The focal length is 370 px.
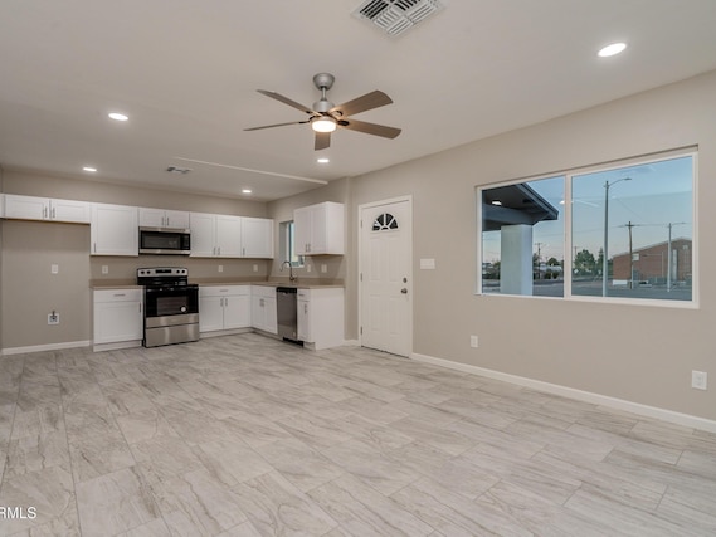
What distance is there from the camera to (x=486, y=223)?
4.18 metres

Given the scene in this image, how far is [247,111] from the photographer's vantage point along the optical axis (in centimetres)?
330

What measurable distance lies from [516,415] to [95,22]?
3976 millimetres

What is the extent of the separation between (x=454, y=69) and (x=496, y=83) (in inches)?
16.5

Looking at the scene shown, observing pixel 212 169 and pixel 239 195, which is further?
pixel 239 195

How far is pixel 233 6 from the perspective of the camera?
2002 mm

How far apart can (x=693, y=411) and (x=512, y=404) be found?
4.09 ft

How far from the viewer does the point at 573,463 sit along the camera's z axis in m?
2.30

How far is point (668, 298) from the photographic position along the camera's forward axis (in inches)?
118

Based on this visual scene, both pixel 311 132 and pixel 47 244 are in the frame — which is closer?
pixel 311 132

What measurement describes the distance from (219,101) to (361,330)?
3609mm

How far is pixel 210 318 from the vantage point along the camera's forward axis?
625 centimetres

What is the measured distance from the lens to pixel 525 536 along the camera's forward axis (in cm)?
168

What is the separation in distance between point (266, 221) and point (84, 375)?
4013mm

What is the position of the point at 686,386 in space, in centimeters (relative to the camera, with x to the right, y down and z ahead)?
(249, 90, 283)

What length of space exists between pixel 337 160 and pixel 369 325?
2382mm

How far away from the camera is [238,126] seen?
3.65 meters

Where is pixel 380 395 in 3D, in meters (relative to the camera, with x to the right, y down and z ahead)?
(0.21, 1.20, 3.47)

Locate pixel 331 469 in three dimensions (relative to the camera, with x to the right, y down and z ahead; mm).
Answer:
(-163, 1217, 2206)

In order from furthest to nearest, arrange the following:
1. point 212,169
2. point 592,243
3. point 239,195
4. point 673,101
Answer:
point 239,195, point 212,169, point 592,243, point 673,101

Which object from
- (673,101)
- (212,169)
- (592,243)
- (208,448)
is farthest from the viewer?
(212,169)

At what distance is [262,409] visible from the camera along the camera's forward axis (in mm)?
3120

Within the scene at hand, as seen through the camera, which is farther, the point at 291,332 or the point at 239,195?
the point at 239,195
